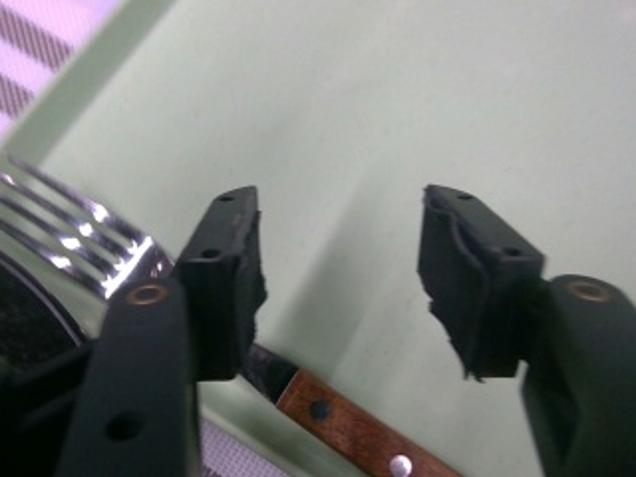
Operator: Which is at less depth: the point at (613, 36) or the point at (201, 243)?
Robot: the point at (201, 243)
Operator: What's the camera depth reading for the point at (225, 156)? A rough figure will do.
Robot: about 148 mm
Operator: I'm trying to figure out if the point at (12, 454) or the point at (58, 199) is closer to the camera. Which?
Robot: the point at (12, 454)
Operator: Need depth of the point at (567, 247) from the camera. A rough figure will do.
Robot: about 147 mm
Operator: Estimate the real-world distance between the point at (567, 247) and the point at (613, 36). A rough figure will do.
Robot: about 90 mm
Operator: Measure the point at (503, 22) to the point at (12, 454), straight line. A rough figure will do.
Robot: about 194 mm
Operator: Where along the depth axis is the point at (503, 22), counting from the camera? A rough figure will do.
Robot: about 167 mm
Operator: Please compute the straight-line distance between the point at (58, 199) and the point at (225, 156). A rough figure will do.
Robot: about 57 mm
